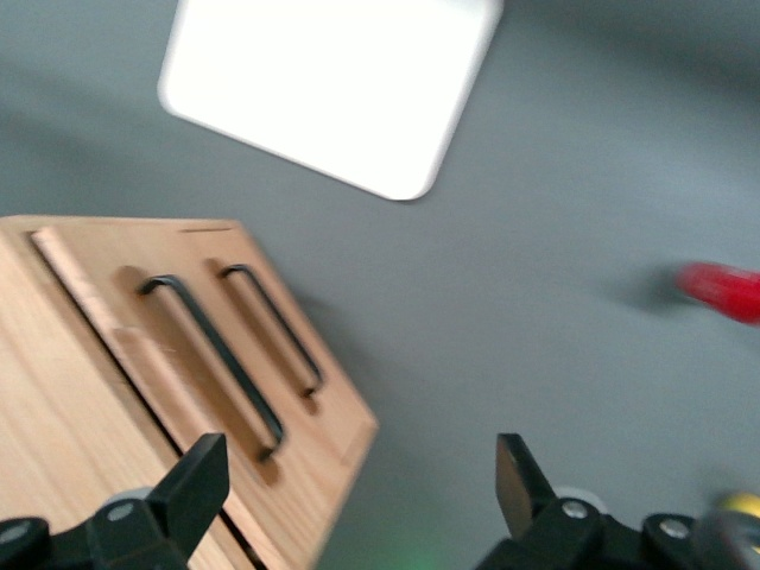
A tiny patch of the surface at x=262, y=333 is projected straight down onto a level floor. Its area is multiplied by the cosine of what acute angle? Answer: 89 deg
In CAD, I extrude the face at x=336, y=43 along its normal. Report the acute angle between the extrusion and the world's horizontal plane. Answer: 90 deg
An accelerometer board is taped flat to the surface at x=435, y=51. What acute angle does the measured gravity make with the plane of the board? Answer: 90 deg
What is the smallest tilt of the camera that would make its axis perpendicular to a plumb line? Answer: 76 deg
